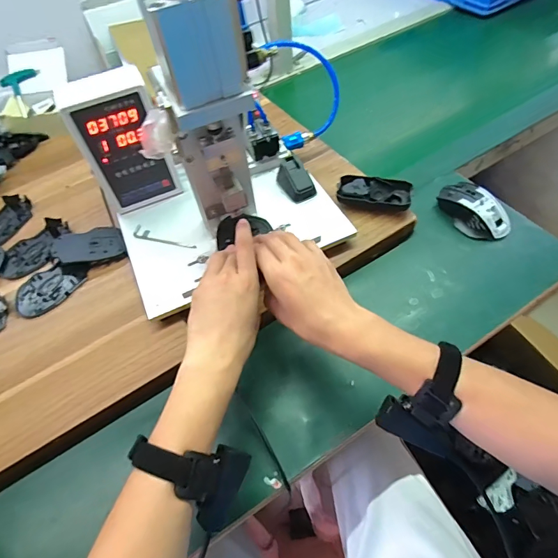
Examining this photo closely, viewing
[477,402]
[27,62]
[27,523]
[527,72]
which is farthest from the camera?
[527,72]

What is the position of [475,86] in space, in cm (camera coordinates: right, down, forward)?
(60.8, -59.6, 123.0)

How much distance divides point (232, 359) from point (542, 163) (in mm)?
1073

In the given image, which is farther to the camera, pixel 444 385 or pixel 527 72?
pixel 527 72

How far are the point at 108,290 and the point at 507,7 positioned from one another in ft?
3.678

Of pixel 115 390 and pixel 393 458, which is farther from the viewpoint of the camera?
pixel 393 458

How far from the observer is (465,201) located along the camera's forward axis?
589 mm

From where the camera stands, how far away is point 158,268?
549 millimetres

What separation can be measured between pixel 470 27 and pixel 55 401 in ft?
4.303

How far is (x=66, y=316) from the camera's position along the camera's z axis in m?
0.548

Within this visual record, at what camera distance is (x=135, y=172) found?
574 millimetres

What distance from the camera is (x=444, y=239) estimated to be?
593 millimetres

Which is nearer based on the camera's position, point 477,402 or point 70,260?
point 477,402

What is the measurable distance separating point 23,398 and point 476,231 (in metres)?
0.650

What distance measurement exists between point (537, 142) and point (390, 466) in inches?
37.00

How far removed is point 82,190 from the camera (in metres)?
0.695

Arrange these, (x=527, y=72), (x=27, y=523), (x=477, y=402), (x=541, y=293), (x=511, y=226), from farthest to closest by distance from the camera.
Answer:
(x=527, y=72), (x=511, y=226), (x=541, y=293), (x=27, y=523), (x=477, y=402)

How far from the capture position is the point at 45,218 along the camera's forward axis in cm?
64.0

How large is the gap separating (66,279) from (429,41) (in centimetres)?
123.0

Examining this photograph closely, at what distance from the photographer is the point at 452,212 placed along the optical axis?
611 millimetres

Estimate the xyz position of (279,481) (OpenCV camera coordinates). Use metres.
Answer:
(0.000, 0.220, 0.433)

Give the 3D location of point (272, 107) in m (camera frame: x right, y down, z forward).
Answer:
(-0.012, -0.332, 0.769)

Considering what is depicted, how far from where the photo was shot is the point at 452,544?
1.619 feet
